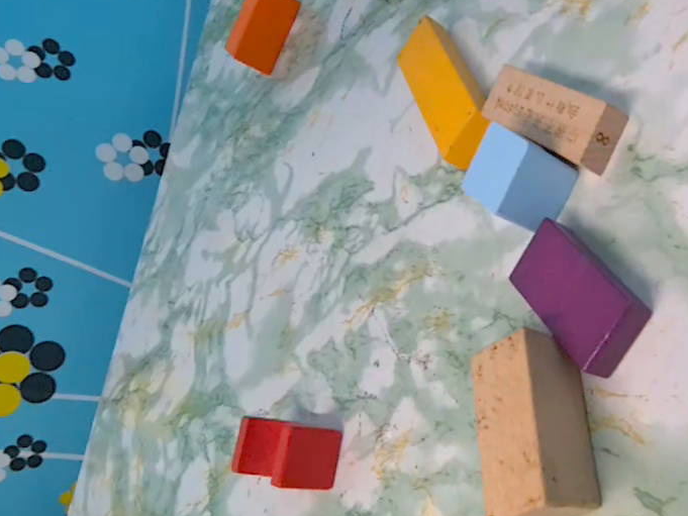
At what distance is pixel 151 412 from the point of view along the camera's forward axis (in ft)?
1.899

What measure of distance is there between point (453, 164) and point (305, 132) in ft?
0.603

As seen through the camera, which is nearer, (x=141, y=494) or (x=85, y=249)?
(x=141, y=494)

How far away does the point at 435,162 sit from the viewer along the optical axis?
13.77 inches

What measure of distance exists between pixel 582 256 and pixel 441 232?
105 mm

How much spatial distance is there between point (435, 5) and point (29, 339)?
0.519 meters

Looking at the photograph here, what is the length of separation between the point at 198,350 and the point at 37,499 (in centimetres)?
30.1

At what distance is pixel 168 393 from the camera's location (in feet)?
1.842

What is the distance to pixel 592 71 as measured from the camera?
27.3 cm

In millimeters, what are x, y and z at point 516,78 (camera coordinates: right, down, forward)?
(76, -74, 291)

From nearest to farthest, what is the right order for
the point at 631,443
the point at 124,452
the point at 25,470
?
the point at 631,443 → the point at 124,452 → the point at 25,470

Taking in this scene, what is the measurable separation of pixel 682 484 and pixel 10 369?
667mm

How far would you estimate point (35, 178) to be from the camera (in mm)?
758

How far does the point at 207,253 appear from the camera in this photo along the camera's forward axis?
1.875ft

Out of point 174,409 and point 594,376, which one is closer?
point 594,376

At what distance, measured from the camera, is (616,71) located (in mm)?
261

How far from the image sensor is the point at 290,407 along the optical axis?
40.4cm

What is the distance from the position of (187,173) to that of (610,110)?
47.5 centimetres

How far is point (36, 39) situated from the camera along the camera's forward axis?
0.767m

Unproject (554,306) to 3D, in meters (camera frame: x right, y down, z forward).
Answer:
(0.077, 0.016, 0.237)

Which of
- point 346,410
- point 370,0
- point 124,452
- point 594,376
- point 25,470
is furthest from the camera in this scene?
point 25,470

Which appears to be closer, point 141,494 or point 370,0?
point 370,0

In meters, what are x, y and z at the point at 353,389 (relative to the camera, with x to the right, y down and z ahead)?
(0.008, 0.062, 0.356)
